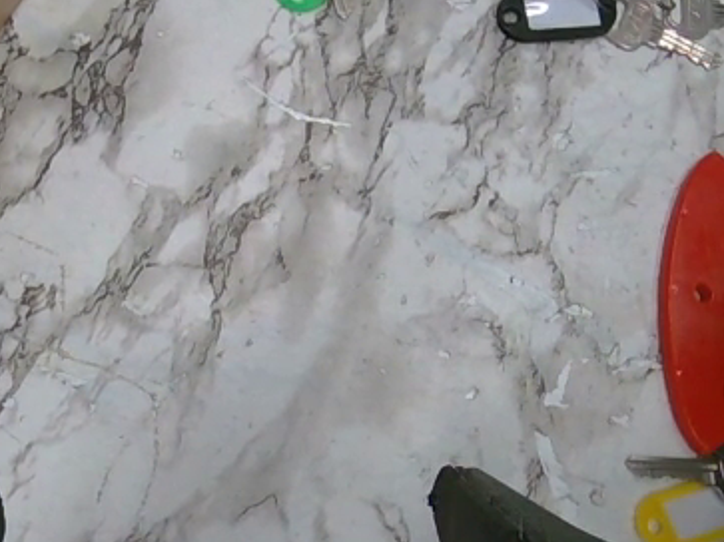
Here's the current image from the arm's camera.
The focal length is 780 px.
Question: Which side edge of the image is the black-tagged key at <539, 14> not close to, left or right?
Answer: left

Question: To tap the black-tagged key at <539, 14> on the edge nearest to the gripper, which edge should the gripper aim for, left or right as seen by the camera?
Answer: left

